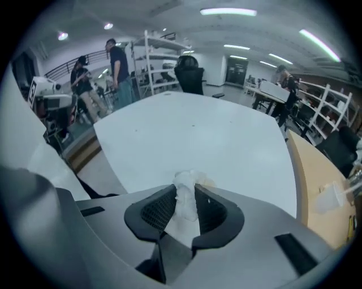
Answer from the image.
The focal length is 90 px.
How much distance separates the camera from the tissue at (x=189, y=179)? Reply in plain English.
The depth of the tissue at (x=189, y=179) is 4.1 in.
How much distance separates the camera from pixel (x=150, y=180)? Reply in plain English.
The depth of pixel (x=150, y=180) is 5.7 in.
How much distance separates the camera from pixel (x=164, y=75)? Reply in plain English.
The depth of pixel (x=164, y=75) is 104.7 in.
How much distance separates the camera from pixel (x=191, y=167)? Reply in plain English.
The depth of pixel (x=191, y=167) is 6.3 in.
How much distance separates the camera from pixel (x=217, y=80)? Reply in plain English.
The depth of pixel (x=217, y=80) is 180.6 in.
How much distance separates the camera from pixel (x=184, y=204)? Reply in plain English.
The depth of pixel (x=184, y=204) is 3.6 in.
